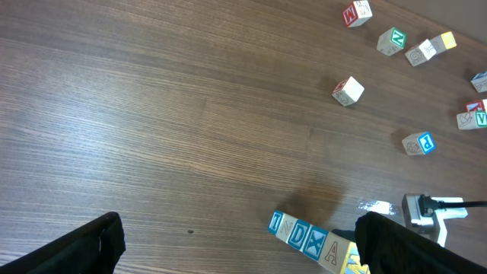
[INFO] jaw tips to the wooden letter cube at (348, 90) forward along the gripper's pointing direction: 29.5 centimeters
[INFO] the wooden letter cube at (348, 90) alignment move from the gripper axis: Right 15.8 centimeters, down 2.7 centimeters
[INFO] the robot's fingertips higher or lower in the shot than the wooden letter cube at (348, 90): Lower
